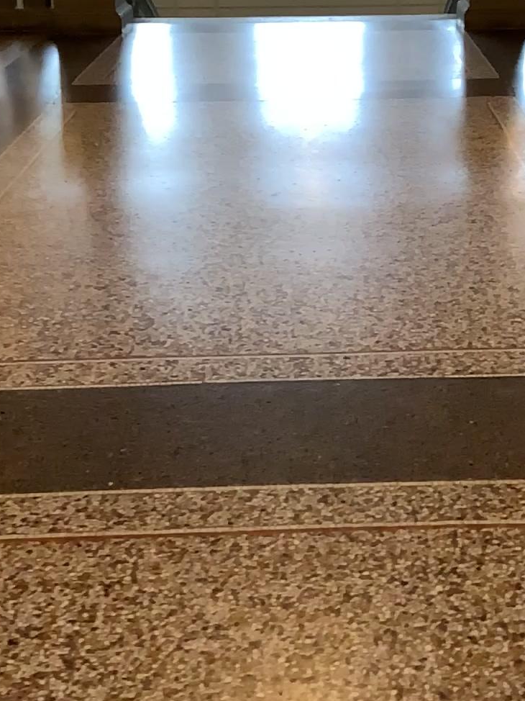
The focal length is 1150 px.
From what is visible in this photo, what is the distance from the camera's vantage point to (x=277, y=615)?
7.84ft

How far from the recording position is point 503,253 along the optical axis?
420 cm

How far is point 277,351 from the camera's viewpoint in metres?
3.54

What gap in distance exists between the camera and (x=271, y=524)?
8.82 feet

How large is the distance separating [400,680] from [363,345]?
1.50 metres

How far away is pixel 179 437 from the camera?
3.07 metres

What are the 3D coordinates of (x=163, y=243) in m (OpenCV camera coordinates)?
(-0.38, -0.41, 4.46)

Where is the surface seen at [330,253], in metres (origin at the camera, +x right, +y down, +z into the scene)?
(0.25, -0.36, 4.28)

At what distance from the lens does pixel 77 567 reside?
8.44 feet

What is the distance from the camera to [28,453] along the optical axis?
3027 mm

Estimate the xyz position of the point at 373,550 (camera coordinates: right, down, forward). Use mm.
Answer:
(247, 441, 2575)

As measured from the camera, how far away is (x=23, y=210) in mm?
4868

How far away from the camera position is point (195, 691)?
2.20 m
